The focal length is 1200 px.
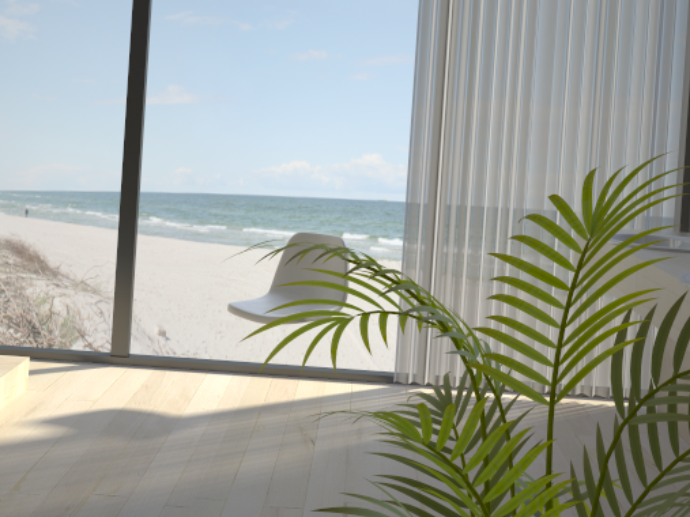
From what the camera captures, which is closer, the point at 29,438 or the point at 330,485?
the point at 330,485

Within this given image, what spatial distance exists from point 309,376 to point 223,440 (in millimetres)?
1112

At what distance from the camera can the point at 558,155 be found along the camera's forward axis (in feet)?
17.0

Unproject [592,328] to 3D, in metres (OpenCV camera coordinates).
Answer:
(0.32, 0.09, 1.59)

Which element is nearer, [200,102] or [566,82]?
[566,82]

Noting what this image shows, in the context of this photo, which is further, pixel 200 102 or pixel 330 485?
pixel 200 102

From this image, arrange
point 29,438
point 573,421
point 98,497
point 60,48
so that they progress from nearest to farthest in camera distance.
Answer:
point 98,497 < point 29,438 < point 573,421 < point 60,48

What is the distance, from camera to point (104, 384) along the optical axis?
508 centimetres

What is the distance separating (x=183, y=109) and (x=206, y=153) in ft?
2.09

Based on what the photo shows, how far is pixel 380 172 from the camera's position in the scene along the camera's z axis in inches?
613

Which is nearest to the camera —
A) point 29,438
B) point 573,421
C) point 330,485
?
point 330,485

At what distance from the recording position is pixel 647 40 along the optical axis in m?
5.13

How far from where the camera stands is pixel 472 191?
5263 mm

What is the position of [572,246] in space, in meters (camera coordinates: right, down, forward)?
(0.27, -0.01, 1.46)

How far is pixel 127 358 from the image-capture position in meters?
5.45

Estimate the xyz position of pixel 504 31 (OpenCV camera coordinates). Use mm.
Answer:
(691, -980, 5151)

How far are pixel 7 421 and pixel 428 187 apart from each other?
2001 millimetres

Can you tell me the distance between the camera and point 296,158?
15.6 metres

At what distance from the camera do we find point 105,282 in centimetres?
1552

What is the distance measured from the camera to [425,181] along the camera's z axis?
207 inches

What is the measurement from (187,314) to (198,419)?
1125 centimetres

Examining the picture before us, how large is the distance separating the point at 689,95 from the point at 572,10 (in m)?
0.65

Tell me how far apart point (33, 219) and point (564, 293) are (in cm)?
1103
